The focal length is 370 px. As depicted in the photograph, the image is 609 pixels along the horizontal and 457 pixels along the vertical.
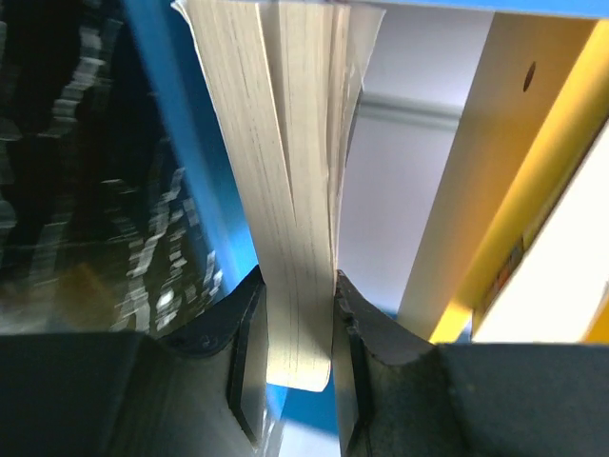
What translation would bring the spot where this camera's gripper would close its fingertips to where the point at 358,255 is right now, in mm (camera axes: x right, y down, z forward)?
(86, 19, 449)

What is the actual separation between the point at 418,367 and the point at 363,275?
1.871 feet

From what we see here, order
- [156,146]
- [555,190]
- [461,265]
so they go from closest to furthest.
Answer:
[555,190] < [156,146] < [461,265]

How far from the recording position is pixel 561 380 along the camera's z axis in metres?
0.032

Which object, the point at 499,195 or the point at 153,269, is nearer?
the point at 499,195

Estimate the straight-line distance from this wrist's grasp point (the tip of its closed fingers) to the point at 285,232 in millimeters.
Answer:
47

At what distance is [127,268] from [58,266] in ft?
0.107

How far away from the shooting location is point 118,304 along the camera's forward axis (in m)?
0.146

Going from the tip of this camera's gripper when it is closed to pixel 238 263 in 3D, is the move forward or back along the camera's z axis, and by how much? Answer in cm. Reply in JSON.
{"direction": "forward", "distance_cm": 10.4}

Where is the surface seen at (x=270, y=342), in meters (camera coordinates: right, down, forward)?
(-0.012, 0.038, 0.129)

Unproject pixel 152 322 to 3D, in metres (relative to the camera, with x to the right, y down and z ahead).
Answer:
(-0.071, 0.042, 0.172)

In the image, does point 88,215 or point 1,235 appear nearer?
point 1,235

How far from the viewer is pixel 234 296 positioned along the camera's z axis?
11.1 centimetres

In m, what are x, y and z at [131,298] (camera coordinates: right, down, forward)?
(-0.073, 0.028, 0.154)

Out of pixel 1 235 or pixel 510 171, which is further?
pixel 510 171

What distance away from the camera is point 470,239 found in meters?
0.163

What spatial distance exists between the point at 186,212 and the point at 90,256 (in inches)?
2.25

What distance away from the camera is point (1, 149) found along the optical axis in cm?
9.2

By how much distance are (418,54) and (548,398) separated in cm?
49.8

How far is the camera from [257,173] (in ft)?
0.319

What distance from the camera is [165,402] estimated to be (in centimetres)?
4.3

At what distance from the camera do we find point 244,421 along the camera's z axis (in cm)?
7.5

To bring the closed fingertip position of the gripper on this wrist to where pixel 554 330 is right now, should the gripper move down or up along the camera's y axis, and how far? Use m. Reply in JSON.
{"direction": "down", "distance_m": 0.022}

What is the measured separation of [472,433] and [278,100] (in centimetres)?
7.6

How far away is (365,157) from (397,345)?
515 mm

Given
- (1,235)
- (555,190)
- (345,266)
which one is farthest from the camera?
(345,266)

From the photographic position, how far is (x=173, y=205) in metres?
0.167
